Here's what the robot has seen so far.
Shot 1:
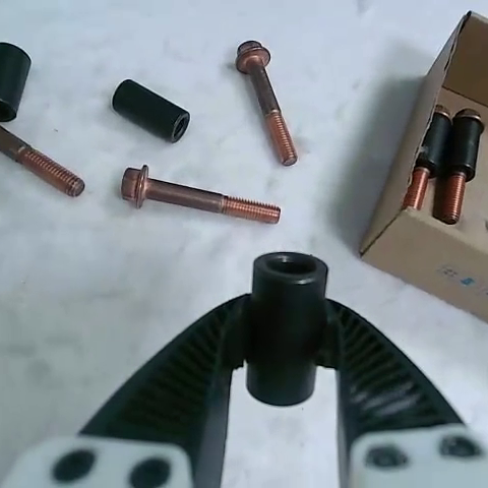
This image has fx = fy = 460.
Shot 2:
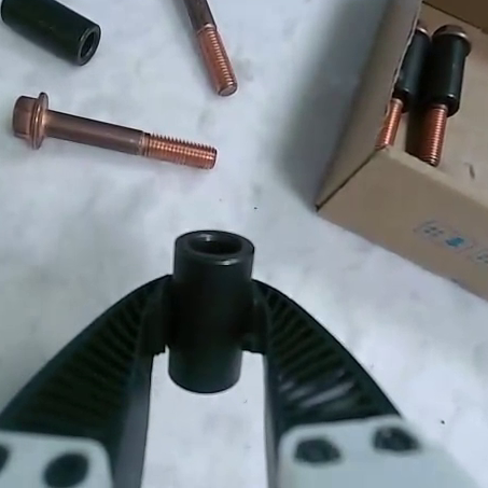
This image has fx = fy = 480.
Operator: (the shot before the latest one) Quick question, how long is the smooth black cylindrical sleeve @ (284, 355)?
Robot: About 4.2 cm.
